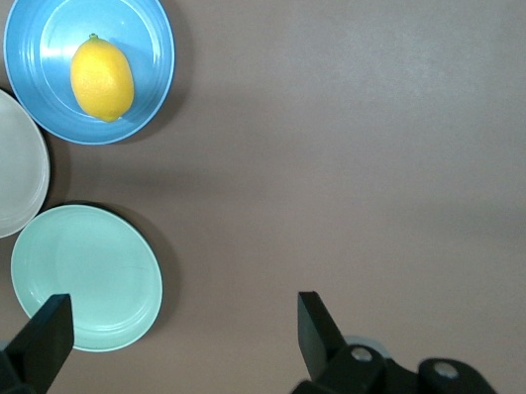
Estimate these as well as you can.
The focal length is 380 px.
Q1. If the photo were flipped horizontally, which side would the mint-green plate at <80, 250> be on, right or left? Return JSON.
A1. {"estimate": "right"}

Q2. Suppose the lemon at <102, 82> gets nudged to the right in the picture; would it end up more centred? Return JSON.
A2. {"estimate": "yes"}

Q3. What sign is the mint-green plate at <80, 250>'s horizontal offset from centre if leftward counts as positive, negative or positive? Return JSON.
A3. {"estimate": "positive"}

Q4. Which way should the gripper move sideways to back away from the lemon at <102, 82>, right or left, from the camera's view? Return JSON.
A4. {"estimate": "right"}

